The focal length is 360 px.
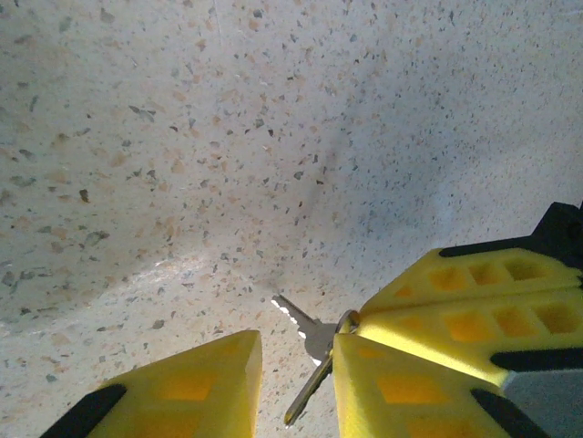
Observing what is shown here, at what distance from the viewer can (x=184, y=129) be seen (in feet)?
0.332

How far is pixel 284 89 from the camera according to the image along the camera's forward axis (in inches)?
4.67

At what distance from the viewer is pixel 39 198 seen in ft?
0.275

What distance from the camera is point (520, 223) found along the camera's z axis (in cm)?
32.3

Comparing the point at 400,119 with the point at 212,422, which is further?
the point at 400,119

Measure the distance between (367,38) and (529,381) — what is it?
0.123m

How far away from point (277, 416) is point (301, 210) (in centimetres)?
10.5

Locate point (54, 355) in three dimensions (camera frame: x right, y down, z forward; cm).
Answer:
(-6.6, 3.8, 9.7)

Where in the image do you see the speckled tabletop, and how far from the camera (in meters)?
[228,137], 0.111 meters

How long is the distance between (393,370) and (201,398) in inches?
1.49

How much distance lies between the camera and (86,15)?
0.079 meters

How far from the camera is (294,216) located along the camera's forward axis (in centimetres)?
13.9

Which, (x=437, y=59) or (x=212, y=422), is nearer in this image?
(x=212, y=422)

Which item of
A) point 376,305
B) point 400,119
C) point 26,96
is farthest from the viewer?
point 400,119

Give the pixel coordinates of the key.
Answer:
(305, 330)

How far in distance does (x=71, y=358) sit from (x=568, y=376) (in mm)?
129

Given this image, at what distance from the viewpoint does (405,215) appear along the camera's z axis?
7.53 inches

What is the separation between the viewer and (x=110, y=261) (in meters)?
0.099

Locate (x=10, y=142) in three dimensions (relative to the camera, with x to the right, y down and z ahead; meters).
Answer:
(-0.062, -0.017, 0.077)
